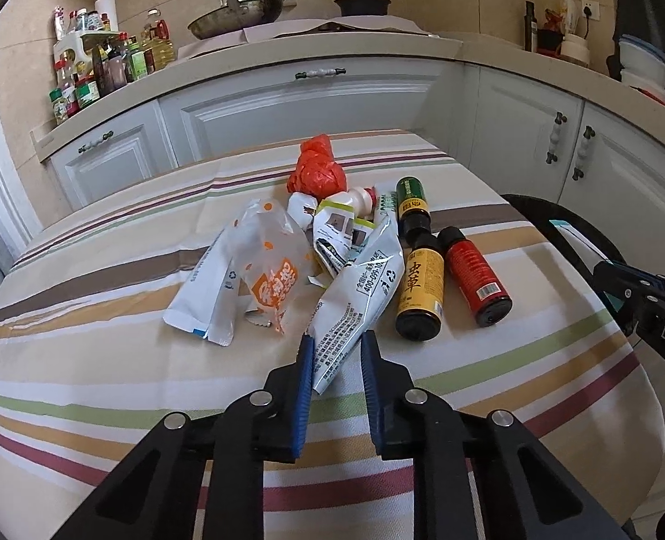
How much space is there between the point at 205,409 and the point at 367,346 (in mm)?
89

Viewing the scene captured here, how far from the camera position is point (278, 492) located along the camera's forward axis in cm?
9.2

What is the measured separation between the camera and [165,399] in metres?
0.125

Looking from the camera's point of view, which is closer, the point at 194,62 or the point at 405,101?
the point at 194,62

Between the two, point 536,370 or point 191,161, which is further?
point 191,161

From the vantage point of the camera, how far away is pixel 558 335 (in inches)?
5.10

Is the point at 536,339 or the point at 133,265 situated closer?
the point at 536,339

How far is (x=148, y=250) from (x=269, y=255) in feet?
0.544

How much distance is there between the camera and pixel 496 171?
2.094 feet

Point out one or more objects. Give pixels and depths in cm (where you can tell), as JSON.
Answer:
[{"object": "red bottle", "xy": [474, 274], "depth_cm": 14.7}, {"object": "cloth", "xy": [101, 378]}, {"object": "yellow-labelled bottle", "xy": [418, 295], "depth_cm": 13.8}, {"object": "striped desk", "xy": [101, 341], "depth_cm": 15.3}, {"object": "white printed pouch", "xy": [360, 295], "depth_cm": 13.0}, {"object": "bag", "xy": [317, 172], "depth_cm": 21.9}]

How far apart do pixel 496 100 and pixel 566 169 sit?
0.867 feet

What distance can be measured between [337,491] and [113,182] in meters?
0.826

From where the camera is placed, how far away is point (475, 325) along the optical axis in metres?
0.145

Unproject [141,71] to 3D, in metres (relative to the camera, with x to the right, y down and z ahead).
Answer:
(-0.595, -0.616, 0.570)

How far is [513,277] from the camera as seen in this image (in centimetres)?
16.7

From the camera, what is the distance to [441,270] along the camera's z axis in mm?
156

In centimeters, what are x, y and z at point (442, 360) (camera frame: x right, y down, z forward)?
(5.6, 4.6, 13.3)

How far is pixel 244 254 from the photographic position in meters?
0.149
